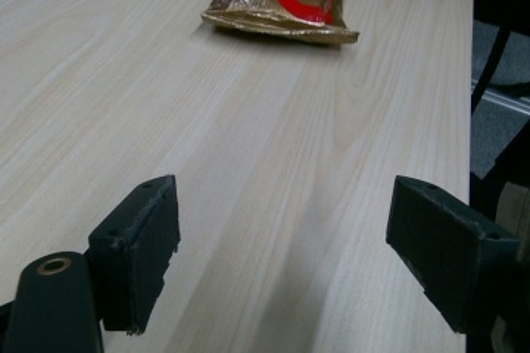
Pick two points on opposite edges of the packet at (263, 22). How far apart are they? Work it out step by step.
Physical size ≈ 8.6 cm
Opposite edges: (211, 22), (345, 22)
Apparent size = 345 − 211 = 134 px
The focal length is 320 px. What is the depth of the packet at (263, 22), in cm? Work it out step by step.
Depth = focal length × physical size ÷ apparent size = 320 × 8.6 ÷ 134 = 20.5 cm
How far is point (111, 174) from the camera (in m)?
0.147
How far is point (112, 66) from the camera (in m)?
0.181
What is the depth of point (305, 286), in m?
0.131
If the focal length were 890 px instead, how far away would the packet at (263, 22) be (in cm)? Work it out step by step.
Depth = focal length × physical size ÷ apparent size = 890 × 8.6 ÷ 134 = 57.1 cm
